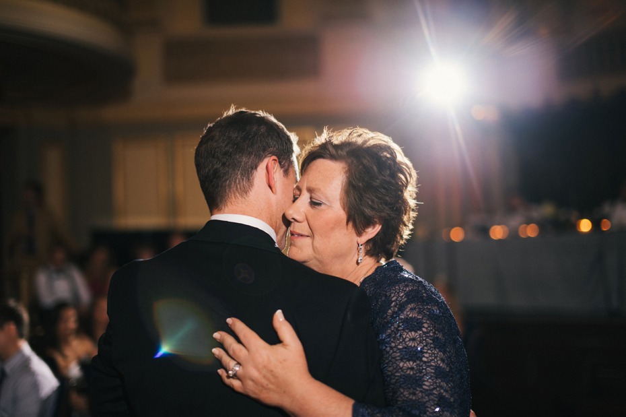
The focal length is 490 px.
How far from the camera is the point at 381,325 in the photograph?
129 centimetres

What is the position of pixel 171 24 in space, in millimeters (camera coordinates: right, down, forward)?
(-2432, -3169, 8477)

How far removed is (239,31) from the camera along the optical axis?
8477 millimetres

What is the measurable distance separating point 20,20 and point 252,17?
13.2ft

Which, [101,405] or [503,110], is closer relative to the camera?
[101,405]

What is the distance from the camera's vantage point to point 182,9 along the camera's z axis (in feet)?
27.9

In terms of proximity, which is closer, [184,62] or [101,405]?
[101,405]

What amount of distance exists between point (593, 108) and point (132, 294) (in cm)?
828

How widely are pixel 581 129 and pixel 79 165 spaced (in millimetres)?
8284

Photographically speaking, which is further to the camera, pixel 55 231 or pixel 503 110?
pixel 503 110

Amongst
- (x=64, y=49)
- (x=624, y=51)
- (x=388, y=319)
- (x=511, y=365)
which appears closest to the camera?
(x=388, y=319)

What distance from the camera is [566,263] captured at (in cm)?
498

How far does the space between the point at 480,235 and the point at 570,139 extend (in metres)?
3.09

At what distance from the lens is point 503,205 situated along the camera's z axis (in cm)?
874

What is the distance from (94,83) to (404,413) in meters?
7.67

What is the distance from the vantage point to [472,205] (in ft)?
29.1

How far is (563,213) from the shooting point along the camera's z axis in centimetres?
637

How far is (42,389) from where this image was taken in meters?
2.64

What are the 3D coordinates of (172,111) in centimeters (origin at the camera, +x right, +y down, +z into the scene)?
(-240, -166, 841)

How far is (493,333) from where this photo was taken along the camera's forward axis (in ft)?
16.9

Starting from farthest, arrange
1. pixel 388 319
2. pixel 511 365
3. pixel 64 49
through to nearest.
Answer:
pixel 64 49 → pixel 511 365 → pixel 388 319

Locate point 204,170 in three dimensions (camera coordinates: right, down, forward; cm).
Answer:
(-28, -10, 128)

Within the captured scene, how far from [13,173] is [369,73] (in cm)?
614
